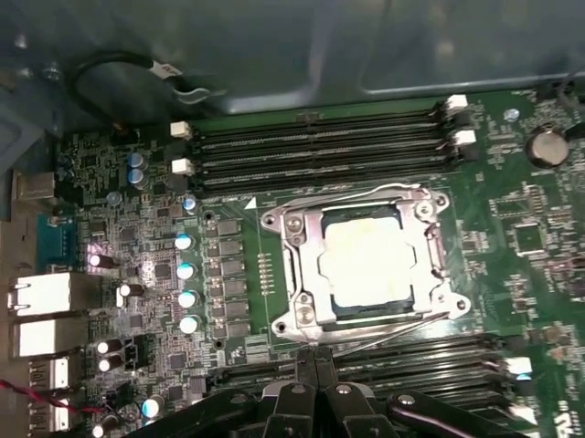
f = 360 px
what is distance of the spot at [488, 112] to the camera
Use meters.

0.21 m.

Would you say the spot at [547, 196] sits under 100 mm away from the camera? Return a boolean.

False

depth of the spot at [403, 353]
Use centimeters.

18 cm.

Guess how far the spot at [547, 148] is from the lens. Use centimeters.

20 cm.

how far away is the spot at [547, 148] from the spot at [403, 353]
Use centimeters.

14 cm.

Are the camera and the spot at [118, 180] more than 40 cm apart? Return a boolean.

False

